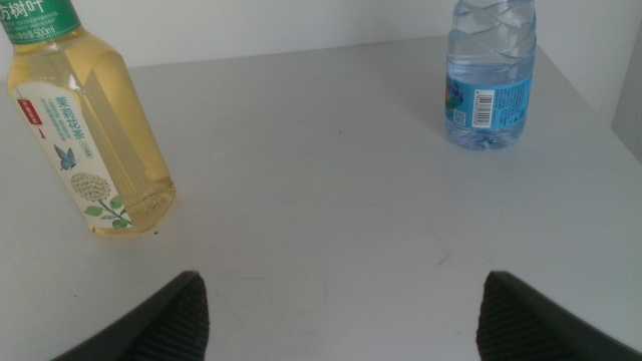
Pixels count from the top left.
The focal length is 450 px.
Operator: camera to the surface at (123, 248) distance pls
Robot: 34.3 centimetres.
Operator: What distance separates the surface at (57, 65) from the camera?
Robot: 26.8 centimetres.
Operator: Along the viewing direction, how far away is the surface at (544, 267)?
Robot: 28.1 centimetres.
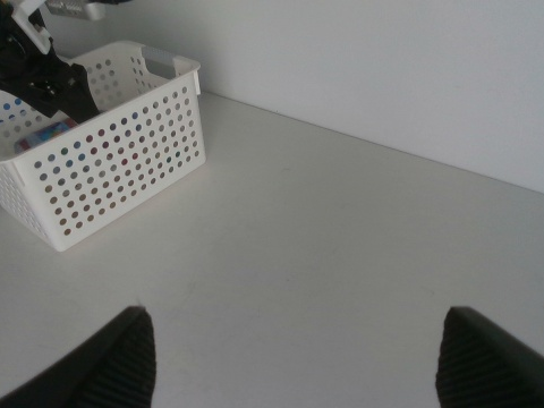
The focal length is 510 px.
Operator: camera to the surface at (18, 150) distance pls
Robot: 66.9 centimetres.
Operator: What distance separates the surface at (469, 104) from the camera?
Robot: 59.2 centimetres.
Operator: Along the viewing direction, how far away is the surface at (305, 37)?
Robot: 68.6 centimetres.
